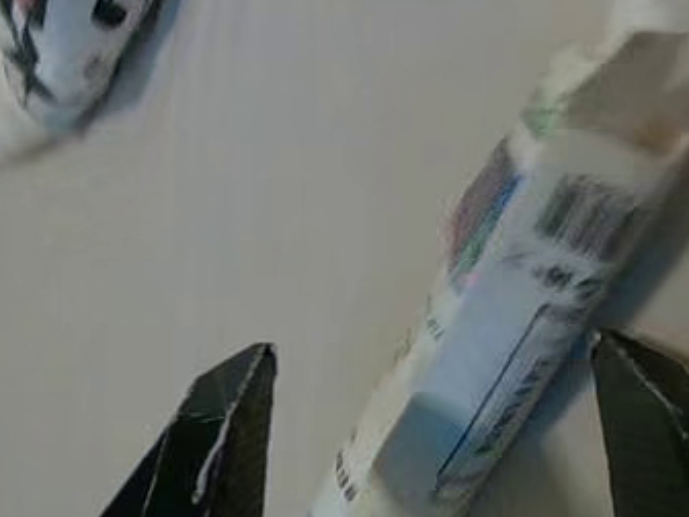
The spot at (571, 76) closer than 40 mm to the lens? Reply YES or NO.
NO
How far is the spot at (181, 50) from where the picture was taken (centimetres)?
approx. 30.6 cm
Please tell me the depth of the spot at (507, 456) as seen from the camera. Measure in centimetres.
approx. 13.2 cm
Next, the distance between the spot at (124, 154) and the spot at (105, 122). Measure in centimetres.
approx. 4.0 cm
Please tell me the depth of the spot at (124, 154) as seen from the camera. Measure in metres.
approx. 0.359 m
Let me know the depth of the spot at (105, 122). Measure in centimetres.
approx. 39.1 cm
